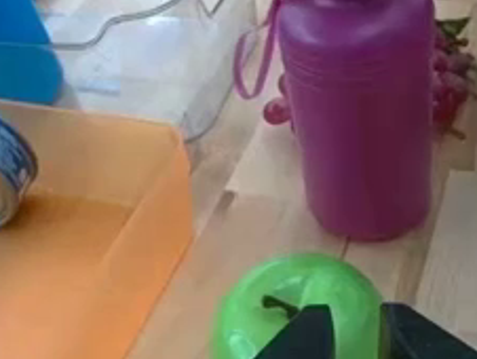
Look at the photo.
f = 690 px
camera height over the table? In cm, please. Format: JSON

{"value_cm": 30.3}

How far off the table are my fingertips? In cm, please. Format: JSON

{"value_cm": 20.8}

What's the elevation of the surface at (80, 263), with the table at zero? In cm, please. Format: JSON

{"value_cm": 0.0}

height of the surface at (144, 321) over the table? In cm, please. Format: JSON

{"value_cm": 0.0}

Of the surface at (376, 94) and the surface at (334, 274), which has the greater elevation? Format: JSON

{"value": "surface at (376, 94)"}

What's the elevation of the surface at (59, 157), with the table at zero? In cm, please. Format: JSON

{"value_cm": 3.0}

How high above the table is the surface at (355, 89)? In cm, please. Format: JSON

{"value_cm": 10.9}

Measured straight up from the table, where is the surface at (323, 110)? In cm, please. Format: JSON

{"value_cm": 9.6}

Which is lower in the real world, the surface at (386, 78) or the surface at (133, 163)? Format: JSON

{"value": "surface at (133, 163)"}

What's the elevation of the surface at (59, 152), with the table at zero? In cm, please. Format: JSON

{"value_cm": 3.5}

